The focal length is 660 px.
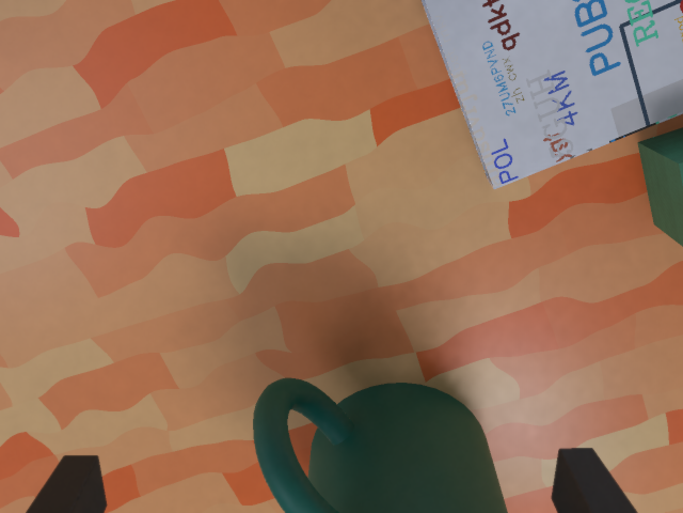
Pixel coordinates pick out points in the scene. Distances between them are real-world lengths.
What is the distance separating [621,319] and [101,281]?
17.9 cm

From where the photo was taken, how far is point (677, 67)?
0.185 metres

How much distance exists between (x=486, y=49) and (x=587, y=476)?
117mm

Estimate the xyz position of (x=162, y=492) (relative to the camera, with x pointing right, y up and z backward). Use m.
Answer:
(-0.070, -0.092, -0.259)

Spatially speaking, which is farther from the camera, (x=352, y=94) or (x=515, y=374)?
(x=515, y=374)

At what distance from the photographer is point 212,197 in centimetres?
21.4

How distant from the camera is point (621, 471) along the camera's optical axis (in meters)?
0.249

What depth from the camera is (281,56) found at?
0.648 ft

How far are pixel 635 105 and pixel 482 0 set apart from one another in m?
0.053

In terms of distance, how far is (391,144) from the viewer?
0.206 metres

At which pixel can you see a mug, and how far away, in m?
(376, 451), 0.204 m

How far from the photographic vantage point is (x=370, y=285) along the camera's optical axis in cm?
22.4

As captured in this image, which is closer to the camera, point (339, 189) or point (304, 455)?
point (339, 189)

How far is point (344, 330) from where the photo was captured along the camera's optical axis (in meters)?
0.231

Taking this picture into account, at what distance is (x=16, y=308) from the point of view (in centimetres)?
23.1

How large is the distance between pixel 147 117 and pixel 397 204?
0.273 ft

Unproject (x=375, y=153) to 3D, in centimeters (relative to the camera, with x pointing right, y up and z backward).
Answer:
(1.1, 3.2, -20.7)
